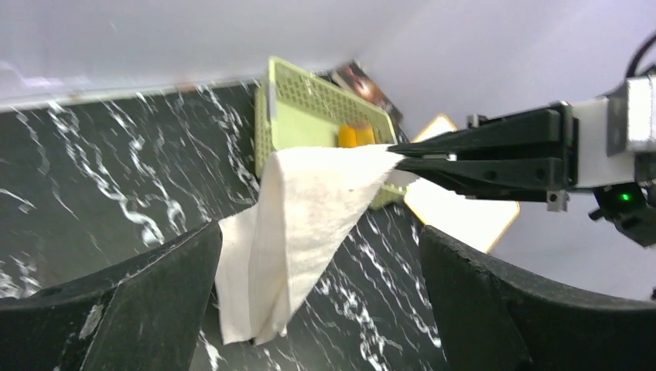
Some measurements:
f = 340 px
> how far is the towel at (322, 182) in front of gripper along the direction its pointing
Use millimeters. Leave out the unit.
72
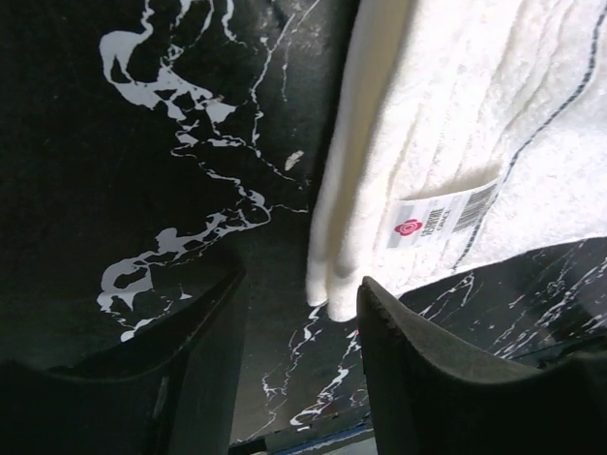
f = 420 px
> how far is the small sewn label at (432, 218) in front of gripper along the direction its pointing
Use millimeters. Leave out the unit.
24
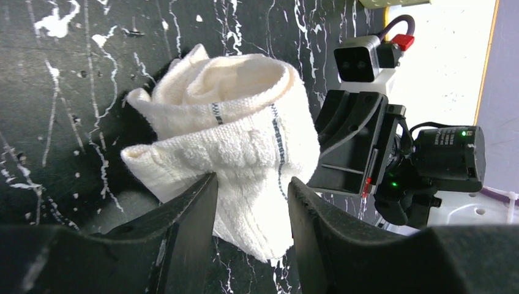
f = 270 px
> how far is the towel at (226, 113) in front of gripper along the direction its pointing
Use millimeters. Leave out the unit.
10
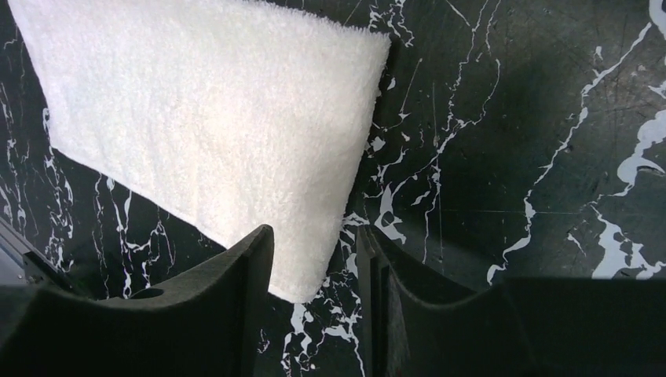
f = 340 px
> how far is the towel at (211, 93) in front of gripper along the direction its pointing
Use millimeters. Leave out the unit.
96
